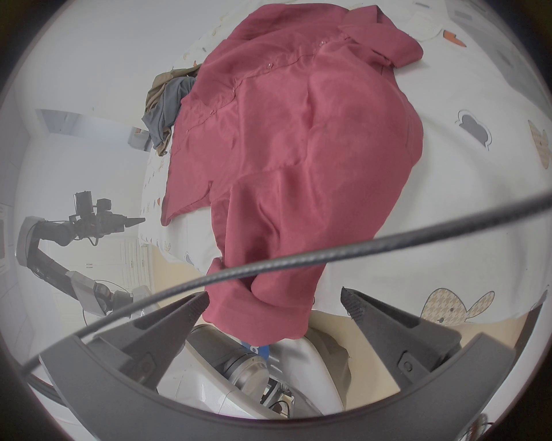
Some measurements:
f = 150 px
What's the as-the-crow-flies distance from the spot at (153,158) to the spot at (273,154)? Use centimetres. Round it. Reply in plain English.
They're about 100 cm apart.
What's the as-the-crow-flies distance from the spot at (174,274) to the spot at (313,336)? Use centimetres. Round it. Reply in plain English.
They're about 154 cm apart.
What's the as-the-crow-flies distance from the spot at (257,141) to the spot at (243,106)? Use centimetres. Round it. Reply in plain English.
They're about 9 cm apart.
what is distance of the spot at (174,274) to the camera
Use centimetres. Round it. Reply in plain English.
132 cm or so.
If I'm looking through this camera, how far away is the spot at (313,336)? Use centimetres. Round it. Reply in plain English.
32 cm, roughly.
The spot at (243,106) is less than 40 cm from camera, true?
yes
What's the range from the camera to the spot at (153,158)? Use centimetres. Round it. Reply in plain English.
Approximately 72 cm.
